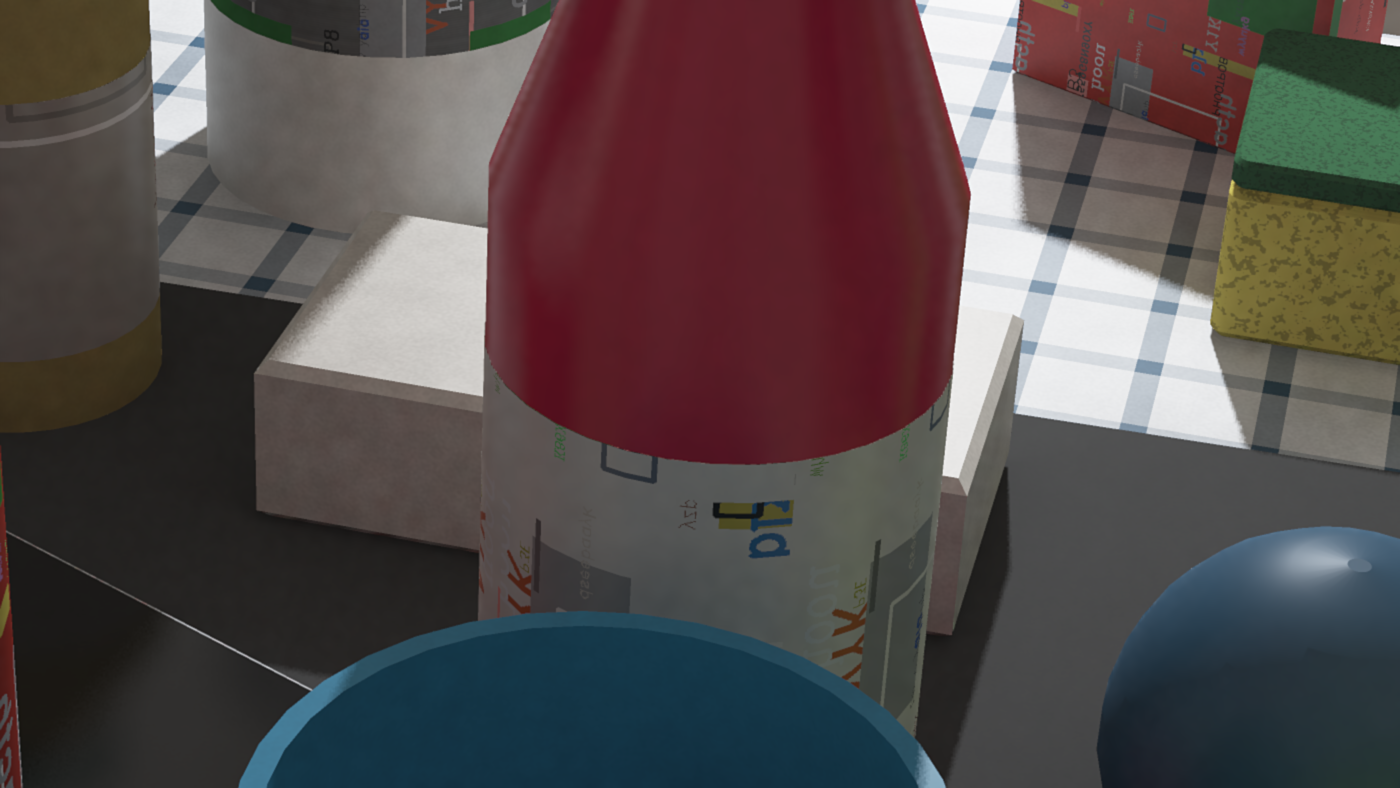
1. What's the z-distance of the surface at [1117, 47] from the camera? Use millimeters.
750 millimetres
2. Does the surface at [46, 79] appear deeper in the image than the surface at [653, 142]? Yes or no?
yes
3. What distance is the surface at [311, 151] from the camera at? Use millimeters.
683 millimetres
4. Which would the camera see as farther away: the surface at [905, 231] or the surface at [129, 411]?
the surface at [129, 411]
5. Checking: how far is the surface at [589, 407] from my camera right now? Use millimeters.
408 millimetres
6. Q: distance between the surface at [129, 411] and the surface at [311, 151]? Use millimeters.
81 millimetres
